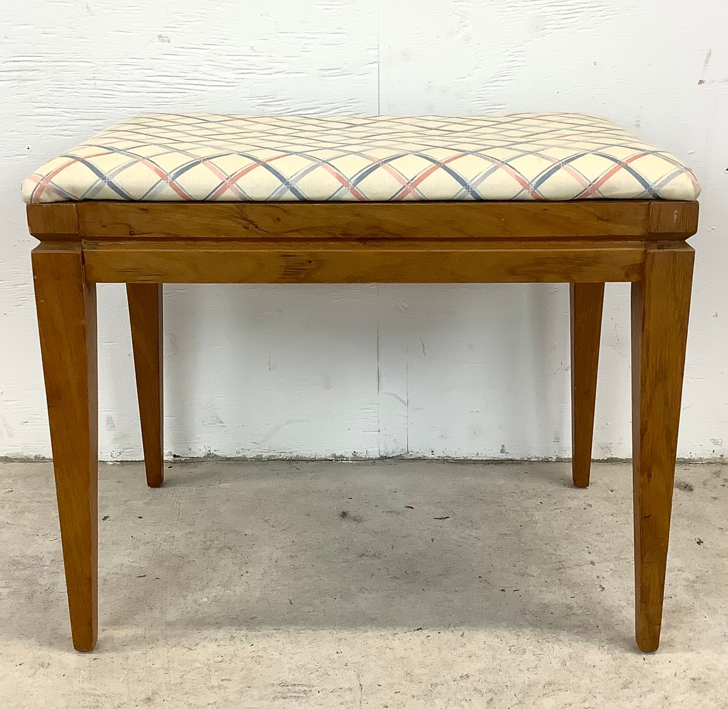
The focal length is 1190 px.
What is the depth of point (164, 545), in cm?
120.0
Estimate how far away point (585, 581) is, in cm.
113.1
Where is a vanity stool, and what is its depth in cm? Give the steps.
Position in the image: (359, 236)
Endpoints: (32, 266), (690, 261)
Size in the image = sqrt((690 - 32)^2 + (266 - 261)^2) = 658 px
Actual size ≈ 51.8 cm
Depth = focal length * actual size / size in the image = 1190 * 51.8 / 658 = 93.7 cm
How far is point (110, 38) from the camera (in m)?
1.250
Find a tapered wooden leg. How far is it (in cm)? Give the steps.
Position in the image: (655, 419)
Endpoints: (646, 649), (664, 245)
Size in the image = sqrt((664 - 646)^2 + (649 - 245)^2) = 404 px
Actual size ≈ 33.1 cm
Depth = focal length * actual size / size in the image = 1190 * 33.1 / 404 = 97.5 cm
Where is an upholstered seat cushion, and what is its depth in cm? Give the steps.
Position in the image: (359, 159)
Endpoints: (22, 185), (675, 159)
Size in the image = sqrt((675 - 22)^2 + (185 - 159)^2) = 654 px
Actual size ≈ 50.5 cm
Depth = focal length * actual size / size in the image = 1190 * 50.5 / 654 = 91.9 cm
